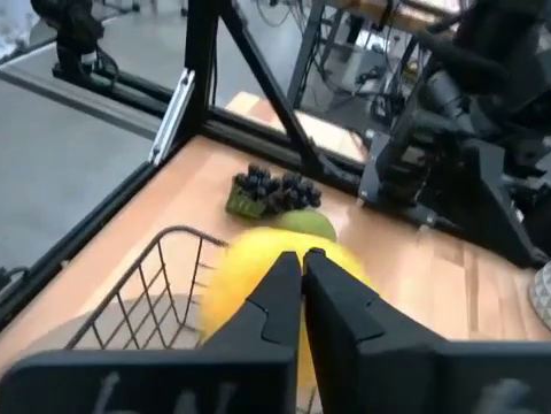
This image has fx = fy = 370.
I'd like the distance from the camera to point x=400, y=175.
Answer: 27.3 centimeters
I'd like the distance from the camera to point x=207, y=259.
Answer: 46.7 centimeters
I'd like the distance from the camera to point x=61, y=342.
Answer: 35.6 centimeters
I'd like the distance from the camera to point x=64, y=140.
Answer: 185.4 centimeters
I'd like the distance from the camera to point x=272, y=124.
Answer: 69.9 centimeters
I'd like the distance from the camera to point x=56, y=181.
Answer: 164.9 centimeters
